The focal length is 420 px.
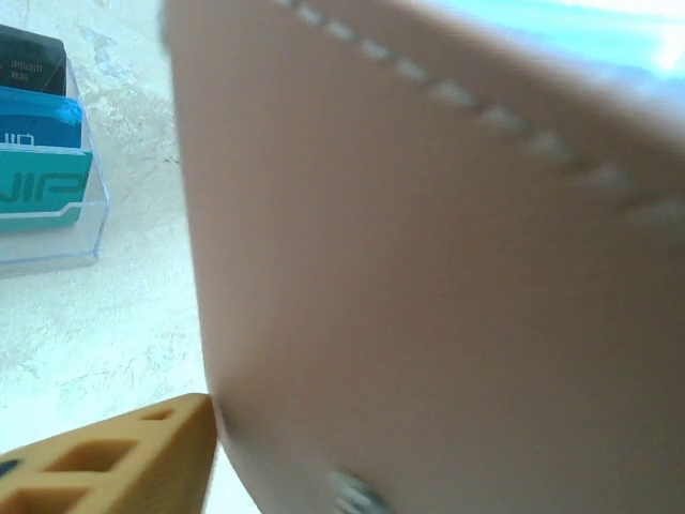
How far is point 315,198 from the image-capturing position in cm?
5.8

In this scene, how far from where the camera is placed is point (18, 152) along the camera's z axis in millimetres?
219

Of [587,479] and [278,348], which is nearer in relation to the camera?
[587,479]

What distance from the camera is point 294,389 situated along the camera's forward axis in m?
0.073

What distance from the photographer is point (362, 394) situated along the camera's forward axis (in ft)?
0.207

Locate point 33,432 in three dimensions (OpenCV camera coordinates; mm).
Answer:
(-156, 91, 212)

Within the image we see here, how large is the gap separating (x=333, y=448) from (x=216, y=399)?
3.8 centimetres

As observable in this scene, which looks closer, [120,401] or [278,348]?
[278,348]

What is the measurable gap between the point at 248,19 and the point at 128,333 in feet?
0.852

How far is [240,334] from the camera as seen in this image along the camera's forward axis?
81mm

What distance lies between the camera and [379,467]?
0.065m

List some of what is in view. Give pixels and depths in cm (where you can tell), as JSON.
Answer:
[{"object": "card holder", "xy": [428, 278], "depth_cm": 5.1}, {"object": "clear stand", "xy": [92, 230]}]

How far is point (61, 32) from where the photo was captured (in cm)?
35.1

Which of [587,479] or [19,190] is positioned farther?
[19,190]

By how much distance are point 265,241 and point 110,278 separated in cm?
25.6

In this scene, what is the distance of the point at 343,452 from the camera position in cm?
7.0

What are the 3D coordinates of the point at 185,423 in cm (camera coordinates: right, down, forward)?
(-2.7, 3.0, 7.5)

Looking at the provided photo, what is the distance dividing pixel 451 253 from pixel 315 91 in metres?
0.027
